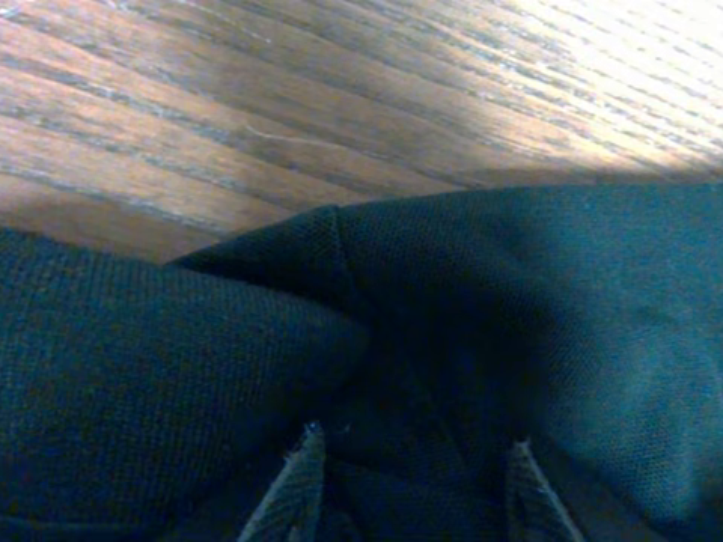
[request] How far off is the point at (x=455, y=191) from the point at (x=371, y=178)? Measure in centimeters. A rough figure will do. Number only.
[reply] 2
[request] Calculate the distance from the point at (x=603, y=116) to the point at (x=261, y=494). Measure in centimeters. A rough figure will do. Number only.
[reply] 12
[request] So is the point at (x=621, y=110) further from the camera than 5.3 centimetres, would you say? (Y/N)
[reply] Y
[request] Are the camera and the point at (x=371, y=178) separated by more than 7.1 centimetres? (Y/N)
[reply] Y
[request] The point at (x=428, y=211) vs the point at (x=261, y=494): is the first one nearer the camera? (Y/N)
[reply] N
